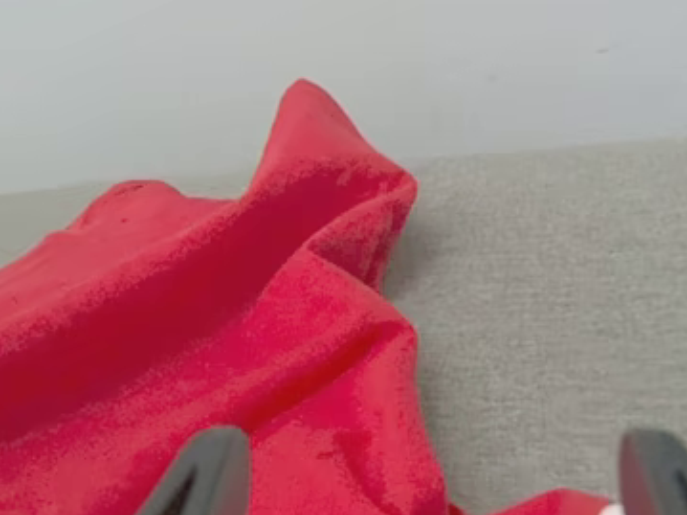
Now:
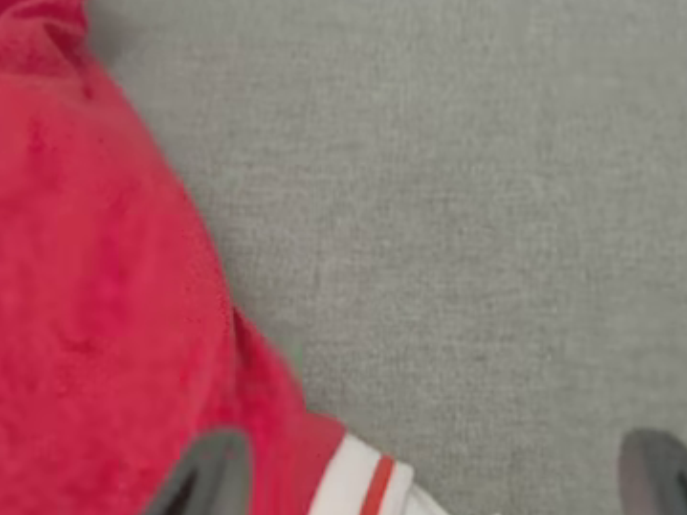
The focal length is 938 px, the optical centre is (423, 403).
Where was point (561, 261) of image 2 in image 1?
out of view
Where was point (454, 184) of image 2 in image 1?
out of view
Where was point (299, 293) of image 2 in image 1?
out of view
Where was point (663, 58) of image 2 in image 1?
out of view
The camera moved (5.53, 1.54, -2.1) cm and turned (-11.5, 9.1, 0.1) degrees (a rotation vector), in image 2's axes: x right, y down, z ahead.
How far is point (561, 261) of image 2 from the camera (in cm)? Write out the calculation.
Match in image 1: out of view, so can't triangulate
Estimated depth: about 26.2 cm
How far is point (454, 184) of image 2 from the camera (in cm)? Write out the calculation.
Match in image 1: out of view, so can't triangulate
Estimated depth: about 28.1 cm
